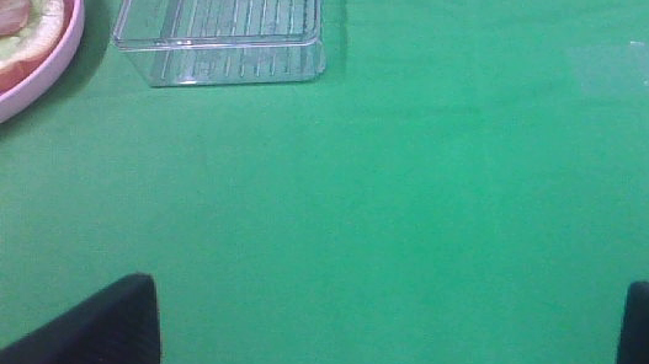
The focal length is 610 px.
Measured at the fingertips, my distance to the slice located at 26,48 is 408 millimeters.
